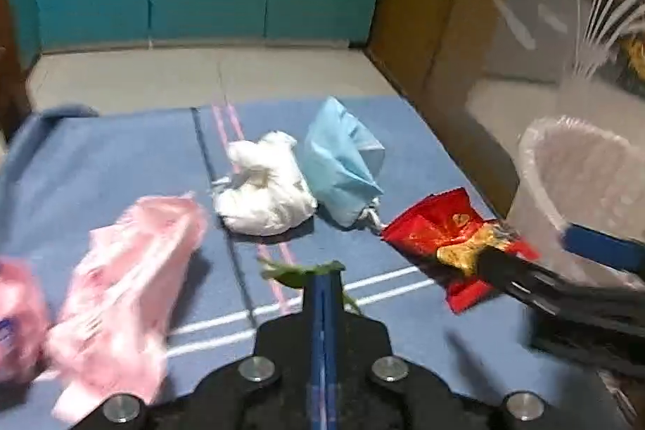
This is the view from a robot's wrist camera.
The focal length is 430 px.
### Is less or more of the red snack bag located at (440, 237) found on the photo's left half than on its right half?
less

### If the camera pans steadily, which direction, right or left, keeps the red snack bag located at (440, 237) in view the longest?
right

